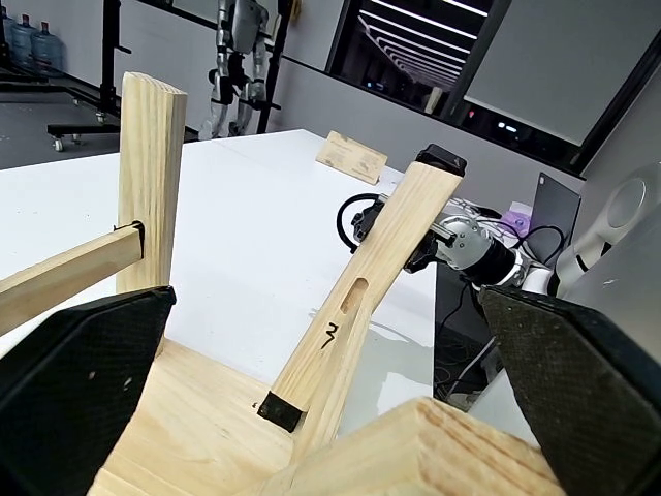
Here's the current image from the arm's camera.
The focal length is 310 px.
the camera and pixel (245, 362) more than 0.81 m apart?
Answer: no
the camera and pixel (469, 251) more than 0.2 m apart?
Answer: yes
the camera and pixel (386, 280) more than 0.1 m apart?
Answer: yes
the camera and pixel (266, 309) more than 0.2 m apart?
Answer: yes
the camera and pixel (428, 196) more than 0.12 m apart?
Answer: yes
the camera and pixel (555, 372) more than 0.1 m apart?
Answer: no
